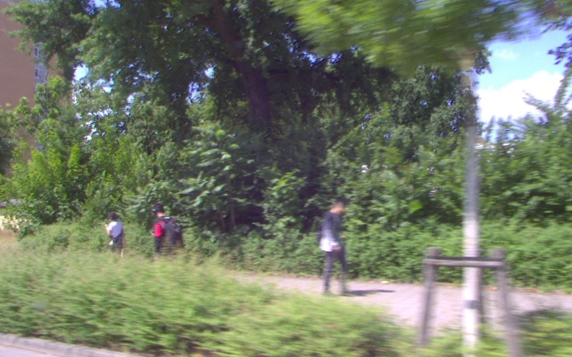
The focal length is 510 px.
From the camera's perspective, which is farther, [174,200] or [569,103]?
[174,200]

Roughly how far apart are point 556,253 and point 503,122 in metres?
3.60

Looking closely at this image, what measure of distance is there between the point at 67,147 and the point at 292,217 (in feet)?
56.9

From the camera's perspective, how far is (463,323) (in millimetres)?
6799

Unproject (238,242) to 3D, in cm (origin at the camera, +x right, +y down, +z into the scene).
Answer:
(-124, 160, 1324)

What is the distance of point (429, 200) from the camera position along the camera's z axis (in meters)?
11.0

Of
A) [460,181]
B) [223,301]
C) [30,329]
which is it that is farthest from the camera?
[460,181]

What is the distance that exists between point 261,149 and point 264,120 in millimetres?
3301

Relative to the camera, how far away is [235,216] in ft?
45.9

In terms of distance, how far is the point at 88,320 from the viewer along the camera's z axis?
19.4 feet

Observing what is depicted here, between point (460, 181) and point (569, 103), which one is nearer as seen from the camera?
point (460, 181)

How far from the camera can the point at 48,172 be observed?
23.1m

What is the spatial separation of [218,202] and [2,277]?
636cm

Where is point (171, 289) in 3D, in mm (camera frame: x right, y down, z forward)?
(-1298, 1210, 5748)

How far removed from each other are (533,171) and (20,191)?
2085 cm

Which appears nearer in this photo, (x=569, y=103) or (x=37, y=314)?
(x=37, y=314)

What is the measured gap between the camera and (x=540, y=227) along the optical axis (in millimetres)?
10204

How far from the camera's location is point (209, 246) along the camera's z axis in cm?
1342

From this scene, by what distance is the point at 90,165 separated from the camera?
1064 inches

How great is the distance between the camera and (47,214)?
2212 cm

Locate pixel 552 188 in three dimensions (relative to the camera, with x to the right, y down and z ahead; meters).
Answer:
(5.39, 0.20, 10.23)

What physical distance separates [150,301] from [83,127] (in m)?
26.0

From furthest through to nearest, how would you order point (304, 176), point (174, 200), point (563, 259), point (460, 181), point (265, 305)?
point (174, 200) → point (304, 176) → point (460, 181) → point (563, 259) → point (265, 305)
